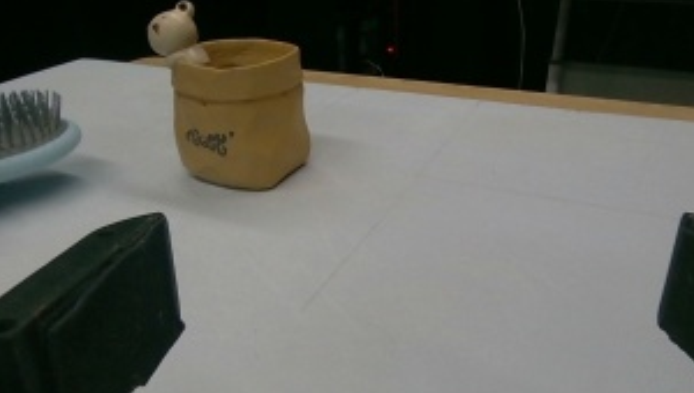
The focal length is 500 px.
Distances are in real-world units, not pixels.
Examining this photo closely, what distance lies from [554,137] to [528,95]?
0.135 metres

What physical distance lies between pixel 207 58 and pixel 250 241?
0.375ft

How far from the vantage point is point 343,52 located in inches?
73.02

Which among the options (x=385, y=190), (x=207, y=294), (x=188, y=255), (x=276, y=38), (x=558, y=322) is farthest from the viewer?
(x=276, y=38)

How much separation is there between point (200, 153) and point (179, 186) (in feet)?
0.100

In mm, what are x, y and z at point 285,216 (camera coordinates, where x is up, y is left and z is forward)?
(-11, 34, 287)

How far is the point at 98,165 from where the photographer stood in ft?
1.201

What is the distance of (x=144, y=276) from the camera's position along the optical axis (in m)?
0.083

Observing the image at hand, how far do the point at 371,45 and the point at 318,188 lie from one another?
183.8 centimetres

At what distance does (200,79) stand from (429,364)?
0.648 ft

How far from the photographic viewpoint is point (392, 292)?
0.730 ft

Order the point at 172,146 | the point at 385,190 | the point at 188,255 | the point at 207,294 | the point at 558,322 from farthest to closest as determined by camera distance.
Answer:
the point at 172,146
the point at 385,190
the point at 188,255
the point at 207,294
the point at 558,322

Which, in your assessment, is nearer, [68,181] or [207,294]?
[207,294]

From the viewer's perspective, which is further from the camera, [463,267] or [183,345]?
[463,267]

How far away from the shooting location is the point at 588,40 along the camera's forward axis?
61.88 inches

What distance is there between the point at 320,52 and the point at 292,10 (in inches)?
7.11

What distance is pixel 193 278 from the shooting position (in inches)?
9.52

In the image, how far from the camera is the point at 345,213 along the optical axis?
28.4 cm

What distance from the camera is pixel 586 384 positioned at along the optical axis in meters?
0.169

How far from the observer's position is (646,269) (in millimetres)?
222

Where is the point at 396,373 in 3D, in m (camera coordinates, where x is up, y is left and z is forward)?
(-0.065, -0.018, 0.182)

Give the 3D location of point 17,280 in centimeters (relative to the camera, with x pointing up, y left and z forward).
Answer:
(-4.1, 16.0, 25.1)
